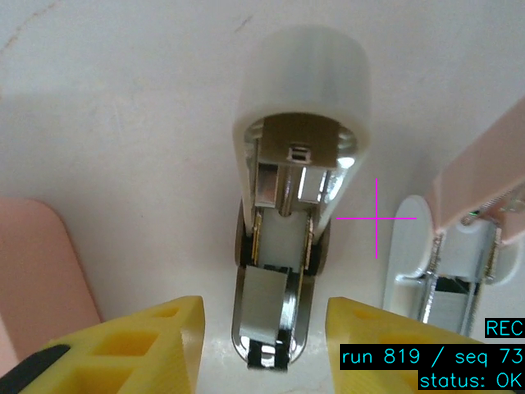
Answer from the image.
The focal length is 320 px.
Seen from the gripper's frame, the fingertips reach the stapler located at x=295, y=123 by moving 0.004 metres to the right, 0.059 metres up and 0.017 metres back.
